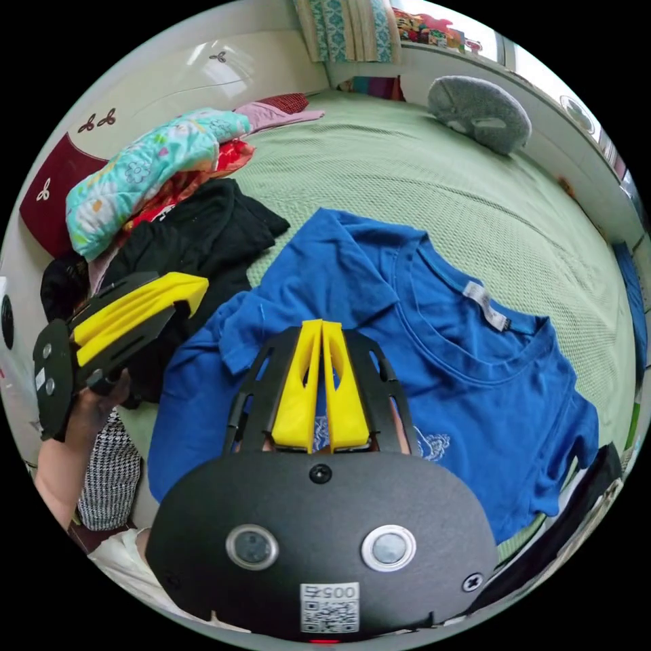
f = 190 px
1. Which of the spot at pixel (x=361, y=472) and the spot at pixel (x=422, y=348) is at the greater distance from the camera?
the spot at pixel (x=422, y=348)
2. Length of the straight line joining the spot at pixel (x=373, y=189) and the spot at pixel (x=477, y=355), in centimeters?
25.3 cm
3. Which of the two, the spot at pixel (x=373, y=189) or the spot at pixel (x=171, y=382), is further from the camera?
the spot at pixel (x=373, y=189)
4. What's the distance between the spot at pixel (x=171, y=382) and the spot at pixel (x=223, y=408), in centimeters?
7.4 cm
